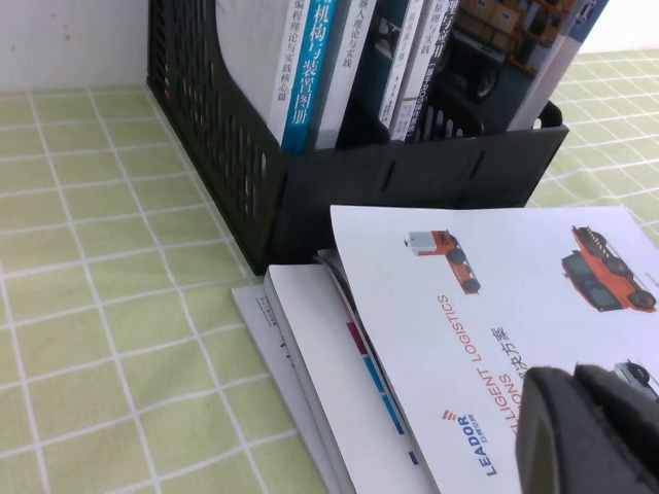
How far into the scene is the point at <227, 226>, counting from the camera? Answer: Roughly 472 mm.
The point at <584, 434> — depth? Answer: Roughly 87 mm.
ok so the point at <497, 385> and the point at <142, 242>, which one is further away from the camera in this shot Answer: The point at <142, 242>.
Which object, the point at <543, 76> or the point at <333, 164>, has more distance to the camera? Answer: The point at <543, 76>.
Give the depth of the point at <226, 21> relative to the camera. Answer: Roughly 414 mm.
